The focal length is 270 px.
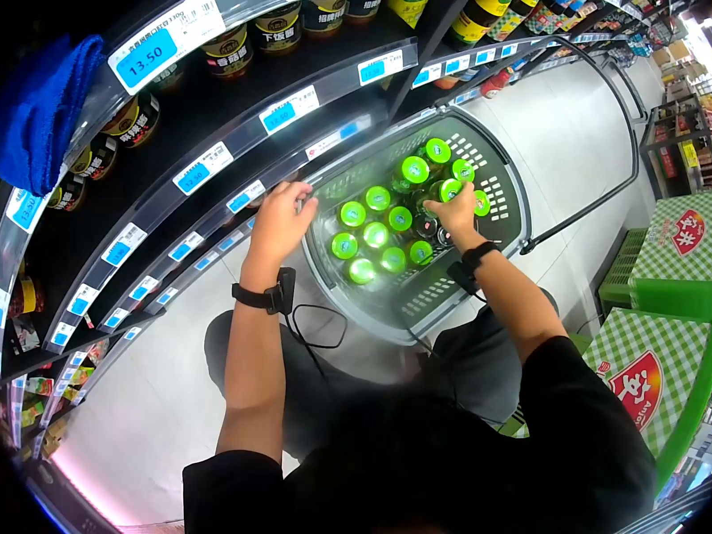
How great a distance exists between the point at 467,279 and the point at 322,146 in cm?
38.3

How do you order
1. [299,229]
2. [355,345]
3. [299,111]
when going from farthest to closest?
[355,345] → [299,229] → [299,111]

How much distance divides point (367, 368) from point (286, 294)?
1.850 feet

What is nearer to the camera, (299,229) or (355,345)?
(299,229)

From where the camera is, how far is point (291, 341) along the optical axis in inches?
17.86

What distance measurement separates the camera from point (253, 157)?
368mm

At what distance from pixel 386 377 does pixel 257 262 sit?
2.274 ft

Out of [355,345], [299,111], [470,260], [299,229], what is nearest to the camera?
[299,111]

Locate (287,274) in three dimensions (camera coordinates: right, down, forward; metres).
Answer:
(-0.103, 0.012, 0.403)

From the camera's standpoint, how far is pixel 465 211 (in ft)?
1.575

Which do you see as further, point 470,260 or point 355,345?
point 355,345

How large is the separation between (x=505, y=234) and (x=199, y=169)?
0.642 metres

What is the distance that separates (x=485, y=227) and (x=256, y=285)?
23.52 inches

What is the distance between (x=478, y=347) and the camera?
0.557m

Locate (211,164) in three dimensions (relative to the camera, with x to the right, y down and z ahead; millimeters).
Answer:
(-185, -125, 292)

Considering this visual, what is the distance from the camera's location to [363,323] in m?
0.484

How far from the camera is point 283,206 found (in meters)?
0.358

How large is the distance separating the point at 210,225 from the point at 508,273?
543 millimetres

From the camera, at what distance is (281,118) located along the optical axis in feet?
1.000

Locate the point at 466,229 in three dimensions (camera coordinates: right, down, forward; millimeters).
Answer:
(199, -67, 461)

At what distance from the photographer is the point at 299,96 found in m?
0.291

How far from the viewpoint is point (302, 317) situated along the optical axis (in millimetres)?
887

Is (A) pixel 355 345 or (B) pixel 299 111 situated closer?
(B) pixel 299 111
